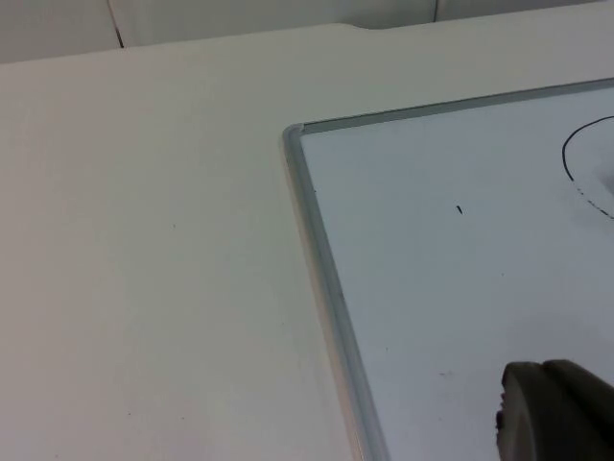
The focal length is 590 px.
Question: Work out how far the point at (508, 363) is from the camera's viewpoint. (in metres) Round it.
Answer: 0.42 m

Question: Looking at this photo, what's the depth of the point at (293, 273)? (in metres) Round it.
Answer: 0.48 m

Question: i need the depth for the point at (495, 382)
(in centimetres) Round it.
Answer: 41 cm

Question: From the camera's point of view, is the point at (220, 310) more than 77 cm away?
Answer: no

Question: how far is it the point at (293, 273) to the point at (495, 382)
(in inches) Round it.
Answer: 7 in

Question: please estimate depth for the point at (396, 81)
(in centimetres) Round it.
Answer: 66 cm

